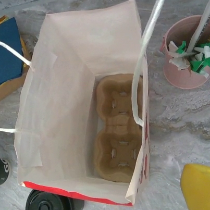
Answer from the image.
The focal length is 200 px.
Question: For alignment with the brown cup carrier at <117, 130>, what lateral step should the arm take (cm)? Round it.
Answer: 8 right

